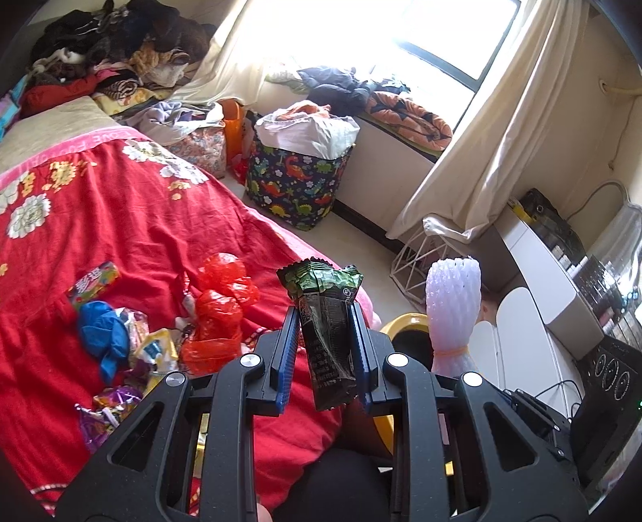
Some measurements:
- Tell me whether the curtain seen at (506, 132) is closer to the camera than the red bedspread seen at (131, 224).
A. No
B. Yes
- A.
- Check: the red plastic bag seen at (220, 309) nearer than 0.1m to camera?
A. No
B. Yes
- A.
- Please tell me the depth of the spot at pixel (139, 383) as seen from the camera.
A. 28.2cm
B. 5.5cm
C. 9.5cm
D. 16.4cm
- D.
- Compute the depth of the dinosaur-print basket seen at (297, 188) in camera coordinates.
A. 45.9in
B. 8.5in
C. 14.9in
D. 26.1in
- A.
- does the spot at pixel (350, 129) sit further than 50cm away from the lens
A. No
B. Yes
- B.
